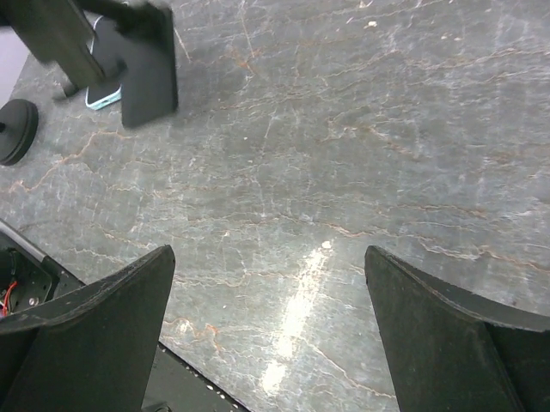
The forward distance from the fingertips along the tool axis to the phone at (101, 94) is 0.32 meters.
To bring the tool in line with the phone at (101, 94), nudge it left.
